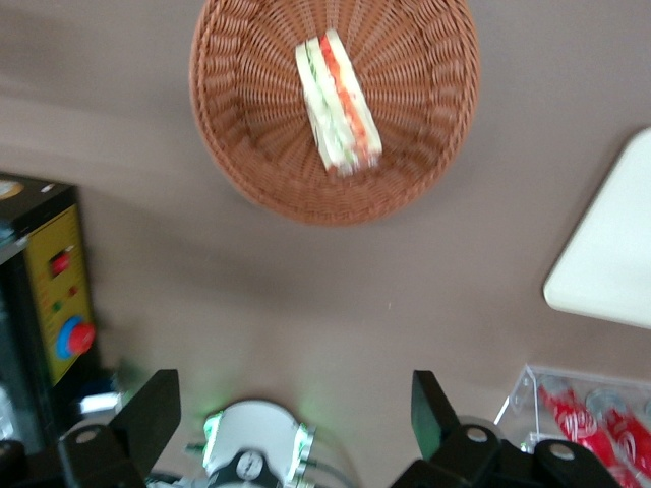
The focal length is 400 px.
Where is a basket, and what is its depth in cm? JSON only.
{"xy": [244, 154], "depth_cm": 46.2}
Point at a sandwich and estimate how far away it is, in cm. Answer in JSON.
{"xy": [338, 101], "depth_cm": 37.4}
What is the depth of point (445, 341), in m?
0.62
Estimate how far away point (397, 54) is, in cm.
42.4
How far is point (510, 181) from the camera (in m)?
0.50
